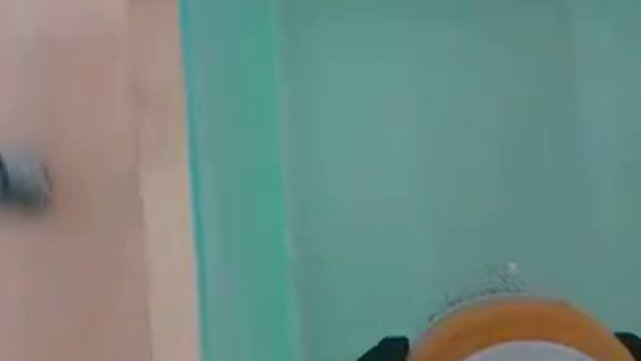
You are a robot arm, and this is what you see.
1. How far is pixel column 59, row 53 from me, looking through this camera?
0.239 m
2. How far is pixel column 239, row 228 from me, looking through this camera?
0.219 m
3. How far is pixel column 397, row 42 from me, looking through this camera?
0.223 m
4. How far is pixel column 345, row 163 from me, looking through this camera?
0.217 m
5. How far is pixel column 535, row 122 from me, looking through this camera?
0.210 m
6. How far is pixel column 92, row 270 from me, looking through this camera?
0.224 m
